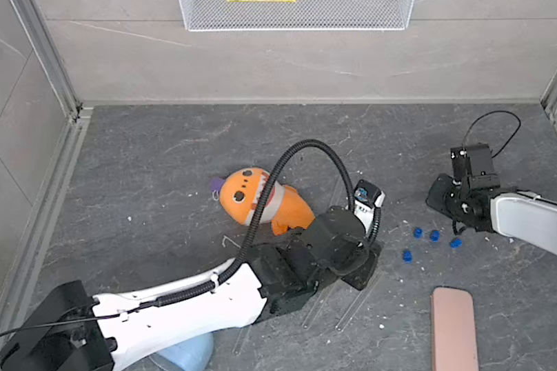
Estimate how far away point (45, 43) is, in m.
1.099
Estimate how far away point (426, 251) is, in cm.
98.4
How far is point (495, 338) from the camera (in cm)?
87.7
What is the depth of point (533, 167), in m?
1.124
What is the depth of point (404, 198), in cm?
106.2
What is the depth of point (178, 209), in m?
1.052
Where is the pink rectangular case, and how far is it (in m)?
(454, 345), 0.840 m
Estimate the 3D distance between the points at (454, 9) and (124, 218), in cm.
81.6
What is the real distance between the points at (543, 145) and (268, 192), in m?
0.830
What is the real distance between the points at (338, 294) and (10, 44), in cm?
80.9
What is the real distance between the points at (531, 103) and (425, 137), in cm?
30.8
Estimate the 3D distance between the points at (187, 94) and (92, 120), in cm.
23.5
